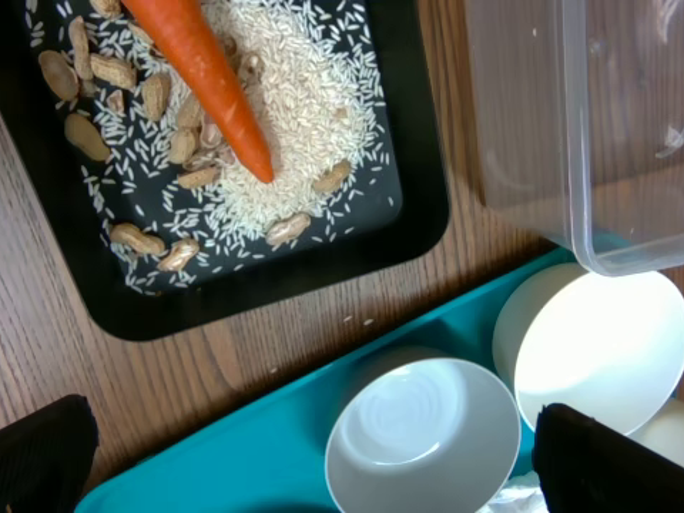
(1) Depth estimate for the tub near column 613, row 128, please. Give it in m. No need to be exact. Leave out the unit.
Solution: 0.30
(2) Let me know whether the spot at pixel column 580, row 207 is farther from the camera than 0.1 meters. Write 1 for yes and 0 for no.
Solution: 1
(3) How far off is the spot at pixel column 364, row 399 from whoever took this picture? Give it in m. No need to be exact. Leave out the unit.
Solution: 0.30
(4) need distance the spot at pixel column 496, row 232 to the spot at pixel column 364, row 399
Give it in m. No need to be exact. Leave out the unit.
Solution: 0.14
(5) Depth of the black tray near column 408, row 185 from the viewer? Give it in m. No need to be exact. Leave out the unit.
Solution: 0.27
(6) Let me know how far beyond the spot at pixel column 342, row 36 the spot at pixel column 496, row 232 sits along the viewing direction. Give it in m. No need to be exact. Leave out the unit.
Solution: 0.06
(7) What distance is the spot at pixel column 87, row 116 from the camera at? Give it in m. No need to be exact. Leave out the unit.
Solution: 0.22
